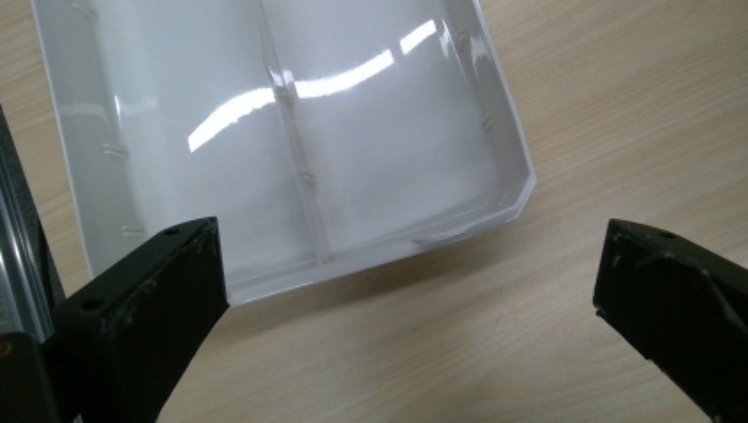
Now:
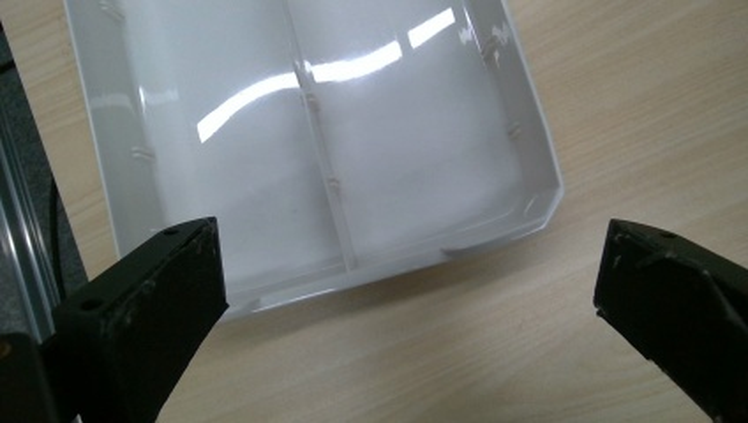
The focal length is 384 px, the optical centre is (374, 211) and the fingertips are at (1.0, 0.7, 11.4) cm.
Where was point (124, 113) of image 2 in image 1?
[97, 122]
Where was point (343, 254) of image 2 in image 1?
[315, 248]
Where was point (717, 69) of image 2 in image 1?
[688, 59]
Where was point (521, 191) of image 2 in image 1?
[496, 182]
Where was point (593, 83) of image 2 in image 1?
[566, 75]
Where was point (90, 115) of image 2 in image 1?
[59, 117]
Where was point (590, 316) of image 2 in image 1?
[567, 309]
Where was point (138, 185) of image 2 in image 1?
[109, 186]
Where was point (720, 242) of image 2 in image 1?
[695, 231]
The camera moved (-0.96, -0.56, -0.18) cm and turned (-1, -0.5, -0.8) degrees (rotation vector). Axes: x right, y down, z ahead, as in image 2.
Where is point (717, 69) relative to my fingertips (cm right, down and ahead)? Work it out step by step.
Same point in image 1: (688, 59)
Lens distortion: small
With the camera's turn undone = (688, 59) rotated by (1, 0.5, 0.8) degrees = (698, 55)
Disparity in x = 698 - 717 = -19 px
Pixels from centre = 698 - 374 = 324 px
Depth = (focal length * move right - pixels from centre * move ahead) / disparity = (384 * (-0.96) - 324 * (-0.18)) / (-19) = (-368.64 - (-58.32)) / (-19) = -310.32 / (-19) = 16.3 cm
Right of the camera ≈ 14.7 cm
Down from the camera ≈ -6.1 cm
From the fingertips = (right, down, depth) - fingertips = (14.7, -6.1, 16.3) - (1.0, 0.7, 11.4) = (13.7, -6.8, 4.9) cm
Between the fingers? no
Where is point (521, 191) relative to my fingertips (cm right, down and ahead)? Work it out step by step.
Same point in image 1: (496, 182)
Lens distortion: small
With the camera's turn undone = (496, 182) rotated by (1, 0.5, 0.8) degrees = (500, 177)
Disparity in x = 500 - 521 = -21 px
Pixels from centre = 500 - 374 = 126 px
Depth = (focal length * move right - pixels from centre * move ahead) / disparity = (384 * (-0.96) - 126 * (-0.18)) / (-21) = (-368.64 - (-22.68)) / (-21) = -345.96 / (-21) = 16.5 cm
Right of the camera = (x - centre x) * depth / focal length = (521 - 374) * 16.5 / 384 = 6.3 cm
Down from the camera = (y - centre y) * depth / focal length = (191 - 211) * 16.5 / 384 = -0.9 cm
From the fingertips = (right, down, depth) - fingertips = (6.3, -0.9, 16.5) - (1.0, 0.7, 11.4) = (5.3, -1.6, 5.1) cm
Between the fingers? no
